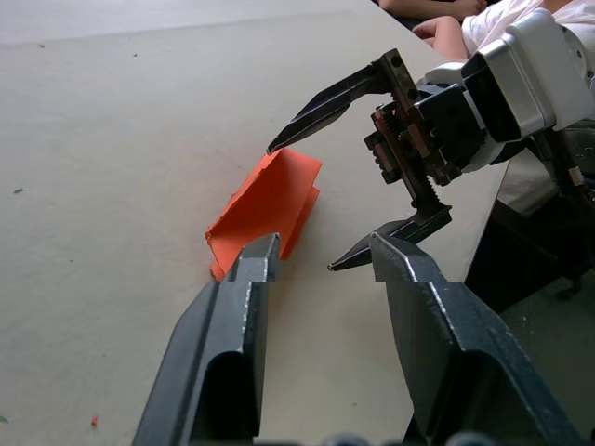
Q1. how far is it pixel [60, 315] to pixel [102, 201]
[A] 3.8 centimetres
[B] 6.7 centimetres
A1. [B] 6.7 centimetres

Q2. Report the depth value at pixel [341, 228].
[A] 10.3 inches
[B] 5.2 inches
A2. [A] 10.3 inches

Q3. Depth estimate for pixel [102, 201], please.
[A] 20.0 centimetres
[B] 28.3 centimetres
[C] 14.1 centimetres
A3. [A] 20.0 centimetres

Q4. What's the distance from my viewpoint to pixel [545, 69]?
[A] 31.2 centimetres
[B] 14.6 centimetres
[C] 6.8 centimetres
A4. [B] 14.6 centimetres

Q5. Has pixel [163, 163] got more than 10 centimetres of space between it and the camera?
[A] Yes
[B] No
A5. [A] Yes

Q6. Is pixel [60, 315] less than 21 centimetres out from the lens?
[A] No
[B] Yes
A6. [B] Yes

